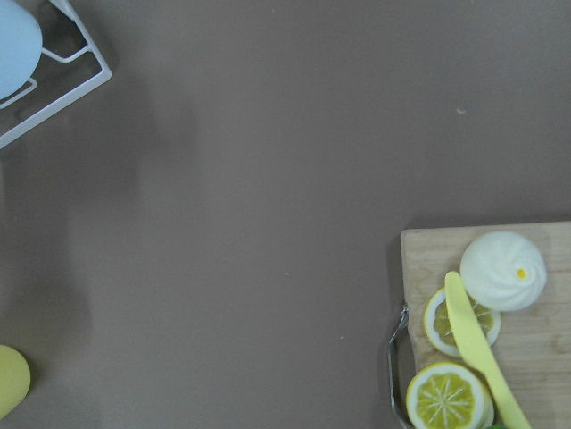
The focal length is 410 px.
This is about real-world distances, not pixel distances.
Operator: Length of the straight line joining the point at column 567, row 406 and the point at column 384, row 144?
Robot: 246 millimetres
Operator: Length of the straight line joining the point at column 452, row 154 and the point at column 147, row 413?
Robot: 328 millimetres
Operator: Length of the straight line joining the point at column 438, row 243 and the point at column 247, row 226?
Robot: 152 millimetres
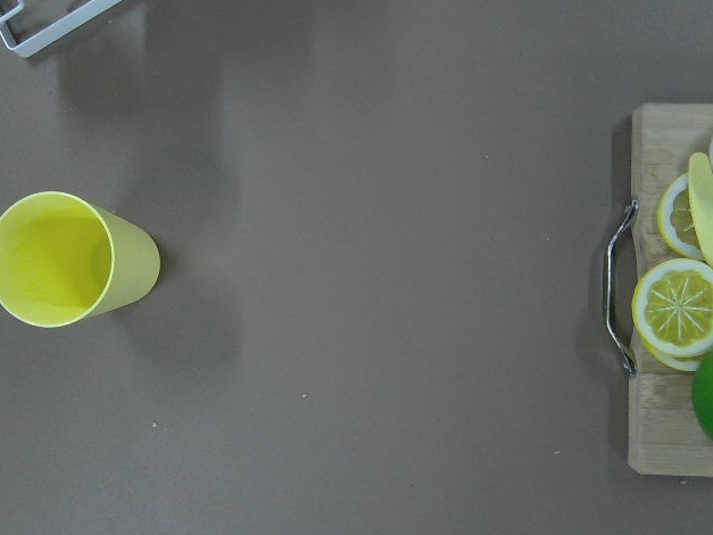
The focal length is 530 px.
Operator: Length of the straight line joining the point at column 390, row 239 and the point at column 648, row 362?
Robot: 176 millimetres
Operator: Length of the straight line joining the point at column 629, row 77 and the point at column 458, row 464?
Robot: 277 millimetres
Operator: Length of the straight line joining the point at column 49, row 429 and the point at column 116, row 494?
Robot: 64 millimetres
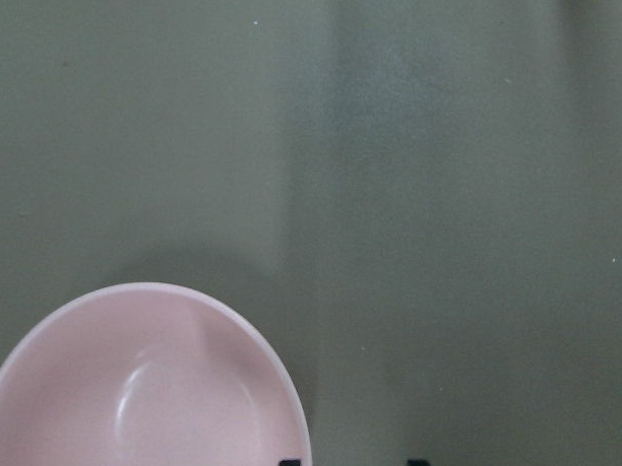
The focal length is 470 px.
Operator: Length of the straight line joining the point at column 207, row 59 and the point at column 352, row 87?
Robot: 86 millimetres
Operator: Length of the straight line joining the point at column 104, row 164 and the point at column 491, row 335?
Robot: 223 millimetres
Operator: Length of the straight line joining the point at column 427, row 14 and the point at column 488, row 365?
Robot: 187 millimetres
